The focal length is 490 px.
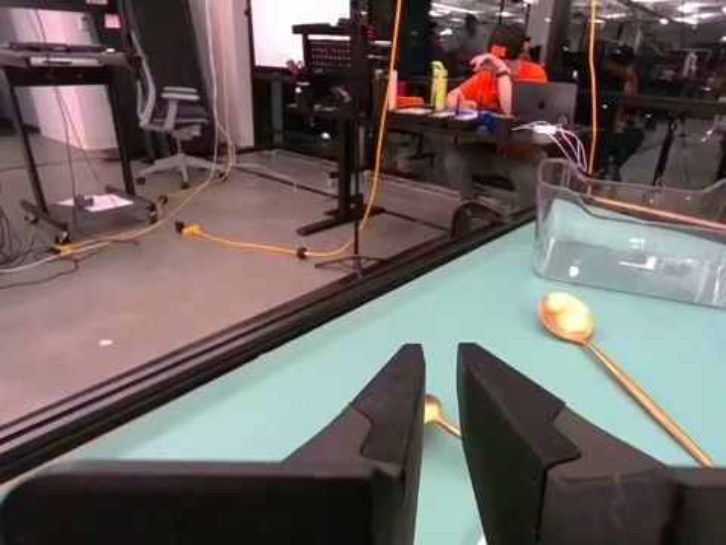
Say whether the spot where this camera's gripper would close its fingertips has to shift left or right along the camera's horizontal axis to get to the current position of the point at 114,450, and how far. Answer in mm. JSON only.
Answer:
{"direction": "left", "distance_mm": 174}

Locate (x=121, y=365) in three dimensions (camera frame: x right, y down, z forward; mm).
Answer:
(-907, 351, 1887)

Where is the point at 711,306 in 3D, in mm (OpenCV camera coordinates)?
(372, 36, 496)

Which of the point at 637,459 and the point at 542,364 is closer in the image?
the point at 637,459

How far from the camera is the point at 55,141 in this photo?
4.635m

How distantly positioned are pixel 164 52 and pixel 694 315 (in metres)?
4.550

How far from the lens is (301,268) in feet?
8.980

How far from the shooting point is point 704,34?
3.096m

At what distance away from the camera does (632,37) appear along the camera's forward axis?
10.678 feet

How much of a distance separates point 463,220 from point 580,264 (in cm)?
20.8

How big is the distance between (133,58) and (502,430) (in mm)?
3598

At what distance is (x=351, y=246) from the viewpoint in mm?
3059

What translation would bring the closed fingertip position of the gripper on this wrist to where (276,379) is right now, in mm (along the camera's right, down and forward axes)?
(-84, 63, 278)

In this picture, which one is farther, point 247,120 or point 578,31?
point 247,120

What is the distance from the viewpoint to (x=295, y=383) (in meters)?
0.381

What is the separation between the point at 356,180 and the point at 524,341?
302.5 cm

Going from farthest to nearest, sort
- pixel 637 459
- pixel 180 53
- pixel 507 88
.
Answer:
1. pixel 180 53
2. pixel 507 88
3. pixel 637 459

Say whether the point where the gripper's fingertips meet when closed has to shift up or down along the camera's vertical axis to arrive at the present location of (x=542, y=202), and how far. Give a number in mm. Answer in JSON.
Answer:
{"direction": "up", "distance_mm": 100}

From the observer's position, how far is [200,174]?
457.1cm

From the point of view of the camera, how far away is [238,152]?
17.127 feet

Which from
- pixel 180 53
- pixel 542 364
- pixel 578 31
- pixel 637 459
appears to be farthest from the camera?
pixel 180 53

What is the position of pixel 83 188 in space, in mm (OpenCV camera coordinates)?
(-2022, -609, 3661)

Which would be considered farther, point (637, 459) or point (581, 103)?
point (581, 103)

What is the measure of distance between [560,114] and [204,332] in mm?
1977

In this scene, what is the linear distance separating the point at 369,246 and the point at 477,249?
2452 millimetres

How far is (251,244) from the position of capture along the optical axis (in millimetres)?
3051

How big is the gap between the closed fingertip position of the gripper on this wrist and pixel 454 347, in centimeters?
33.0
